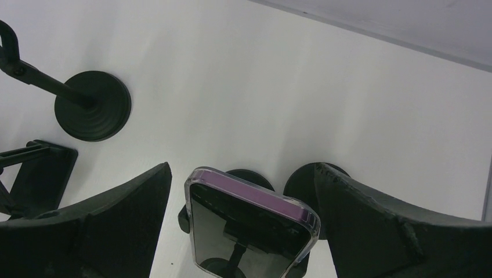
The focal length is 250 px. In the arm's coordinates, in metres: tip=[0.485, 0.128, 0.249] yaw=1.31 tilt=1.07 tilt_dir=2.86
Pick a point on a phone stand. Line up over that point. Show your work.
Phone stand: pixel (93, 101)
Where the gripper would land: (238, 179)
Gap right in the picture: about -0.220 m
Gap up in the picture: about 0.116 m
Picture right, in the arm's axes = (cos(yaw), sin(yaw)) = (cos(1.31), sin(1.31)) = (0.258, 0.966)
Picture up, in the arm's axes = (-sin(yaw), cos(yaw)) = (-0.966, 0.258)
Move = gap right * picture right + gap up * picture up = -0.220 * (0.258, 0.966) + 0.116 * (-0.966, 0.258) = (-0.169, -0.183) m
Goal = tip + move = (0.485, 0.128) + (-0.169, -0.183) = (0.316, -0.055) m
Length of the move = sqrt((-0.169)^2 + (-0.183)^2) = 0.249 m
Lined up before the move (within 0.02 m)? 0.249 >= 0.02, so no
